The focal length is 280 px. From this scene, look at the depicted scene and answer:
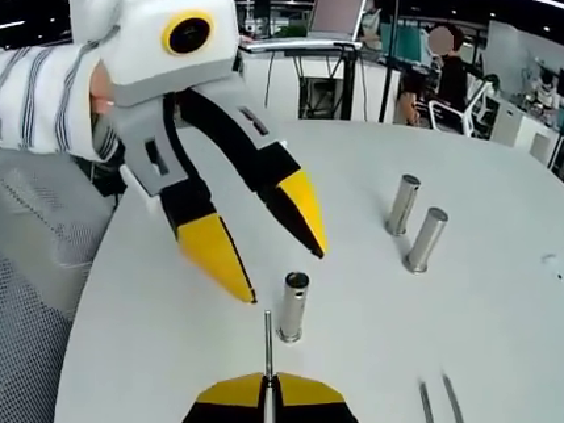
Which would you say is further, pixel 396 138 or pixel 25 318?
pixel 396 138

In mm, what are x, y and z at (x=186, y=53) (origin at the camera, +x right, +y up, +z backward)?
(-47, 85, -123)

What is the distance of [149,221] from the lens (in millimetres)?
291

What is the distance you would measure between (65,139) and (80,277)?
16.1 cm

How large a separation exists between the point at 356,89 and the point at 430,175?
5.805 feet

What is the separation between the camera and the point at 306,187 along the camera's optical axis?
0.156 meters

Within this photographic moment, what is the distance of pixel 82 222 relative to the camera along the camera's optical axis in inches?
10.52

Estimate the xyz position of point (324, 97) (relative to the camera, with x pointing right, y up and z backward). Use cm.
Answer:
(40.7, 107.6, -245.7)

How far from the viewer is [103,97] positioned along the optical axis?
0.509 ft

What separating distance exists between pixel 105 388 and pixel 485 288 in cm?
35.5

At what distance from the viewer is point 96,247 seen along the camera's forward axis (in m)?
0.274

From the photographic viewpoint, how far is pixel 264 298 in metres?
0.215

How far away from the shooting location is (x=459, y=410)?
0.132 metres

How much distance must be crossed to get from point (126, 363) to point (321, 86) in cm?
261.8

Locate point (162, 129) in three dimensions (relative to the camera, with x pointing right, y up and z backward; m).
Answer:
(-0.064, 0.047, -0.138)

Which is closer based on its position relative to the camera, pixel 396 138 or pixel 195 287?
pixel 195 287

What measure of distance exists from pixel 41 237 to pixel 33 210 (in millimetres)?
31

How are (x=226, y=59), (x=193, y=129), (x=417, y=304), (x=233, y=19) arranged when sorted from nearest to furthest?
(x=233, y=19), (x=226, y=59), (x=417, y=304), (x=193, y=129)

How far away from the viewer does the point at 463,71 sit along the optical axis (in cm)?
168.9

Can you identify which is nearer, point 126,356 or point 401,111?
point 126,356

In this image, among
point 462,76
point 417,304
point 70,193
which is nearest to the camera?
point 417,304

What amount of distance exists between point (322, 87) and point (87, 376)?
8.666 feet

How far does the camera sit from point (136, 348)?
16.8 cm
